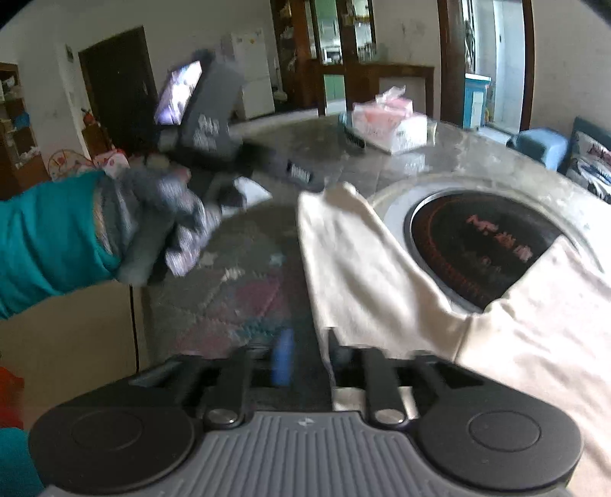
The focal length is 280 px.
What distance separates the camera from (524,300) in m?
0.19

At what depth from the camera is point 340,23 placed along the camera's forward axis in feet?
8.12

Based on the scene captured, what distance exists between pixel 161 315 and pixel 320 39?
4824 millimetres

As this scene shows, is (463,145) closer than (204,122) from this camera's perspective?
No

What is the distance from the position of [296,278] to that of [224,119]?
0.14 metres

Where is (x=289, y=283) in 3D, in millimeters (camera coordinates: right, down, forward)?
(-14, 15, 241)

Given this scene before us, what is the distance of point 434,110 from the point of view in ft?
7.01

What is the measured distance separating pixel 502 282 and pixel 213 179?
0.869ft

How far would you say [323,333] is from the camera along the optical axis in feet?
0.63

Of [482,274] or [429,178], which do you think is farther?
[429,178]

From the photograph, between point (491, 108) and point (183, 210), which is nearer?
point (183, 210)

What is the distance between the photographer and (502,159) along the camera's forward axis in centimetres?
41.7

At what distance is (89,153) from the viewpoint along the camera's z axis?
2.86 metres

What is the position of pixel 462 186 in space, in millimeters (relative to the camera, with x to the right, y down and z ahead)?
(223, -111, 348)

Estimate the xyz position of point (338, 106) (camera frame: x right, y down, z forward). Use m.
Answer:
(0.436, -2.123, 3.365)

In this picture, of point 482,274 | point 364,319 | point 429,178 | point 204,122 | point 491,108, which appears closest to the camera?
point 204,122

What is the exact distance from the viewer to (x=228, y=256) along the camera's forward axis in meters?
0.28

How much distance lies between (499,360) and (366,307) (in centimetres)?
10.9

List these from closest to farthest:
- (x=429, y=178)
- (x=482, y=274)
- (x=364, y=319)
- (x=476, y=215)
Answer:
(x=364, y=319), (x=482, y=274), (x=476, y=215), (x=429, y=178)

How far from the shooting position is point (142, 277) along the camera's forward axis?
19.4 centimetres

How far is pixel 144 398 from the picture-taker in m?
0.06

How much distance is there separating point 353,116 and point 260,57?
4156mm

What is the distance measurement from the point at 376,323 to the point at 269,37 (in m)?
5.14
